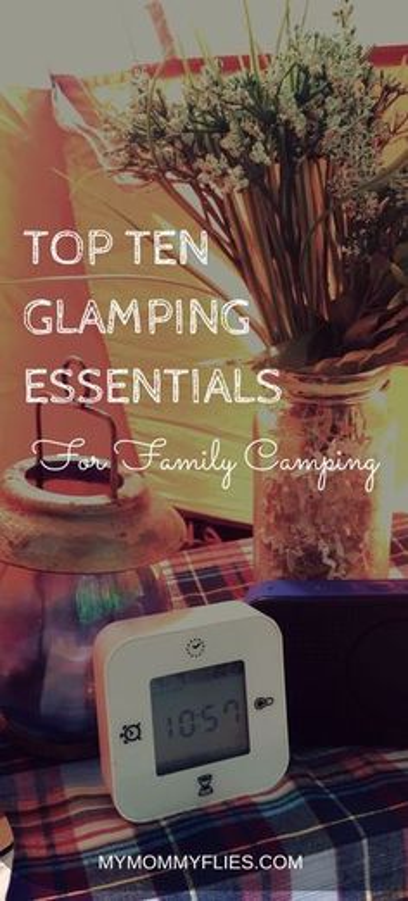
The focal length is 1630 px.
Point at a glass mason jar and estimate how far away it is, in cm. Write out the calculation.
Location: (324, 478)
Opposite edges: (313, 577), (336, 377)
Apparent span = √((336 − 313)² + (577 − 377)²) = 201 px
True span ≈ 12.5 cm
Depth = focal length × true span ÷ apparent span = 1630 × 12.5 ÷ 201 = 101.4 cm
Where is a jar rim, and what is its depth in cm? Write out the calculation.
Location: (336, 384)
Opposite edges: (282, 385), (388, 382)
Apparent span = √((388 − 282)² + (385 − 382)²) = 106 px
True span ≈ 6.4 cm
Depth = focal length × true span ÷ apparent span = 1630 × 6.4 ÷ 106 = 98.4 cm
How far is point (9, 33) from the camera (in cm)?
94.2
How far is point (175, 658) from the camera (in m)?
0.918
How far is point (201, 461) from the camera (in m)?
1.026
